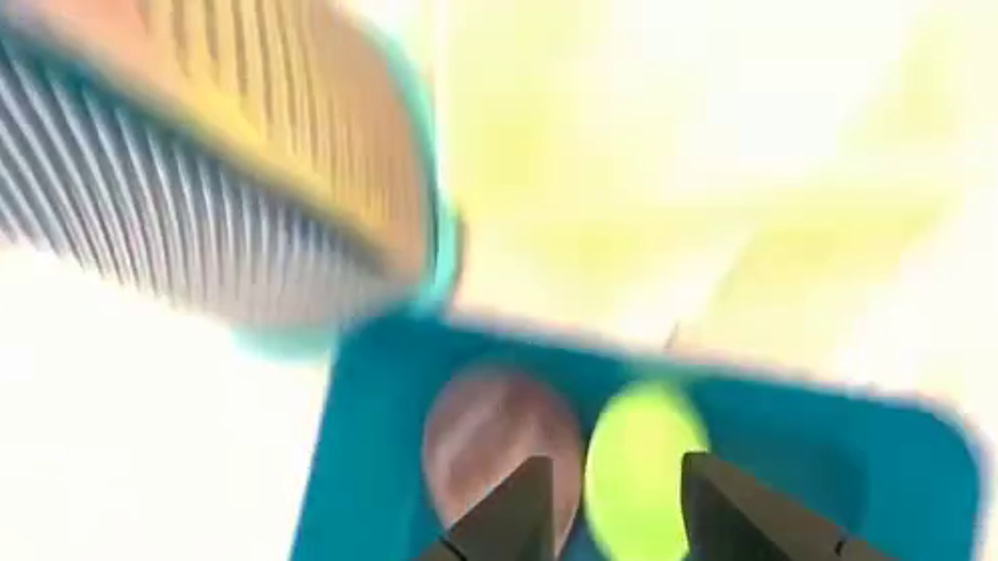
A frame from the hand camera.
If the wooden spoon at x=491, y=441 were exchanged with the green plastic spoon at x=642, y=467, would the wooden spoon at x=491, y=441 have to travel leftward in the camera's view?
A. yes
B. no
B
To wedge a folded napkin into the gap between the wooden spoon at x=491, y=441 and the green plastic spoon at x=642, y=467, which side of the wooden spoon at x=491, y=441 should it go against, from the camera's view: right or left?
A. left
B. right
B
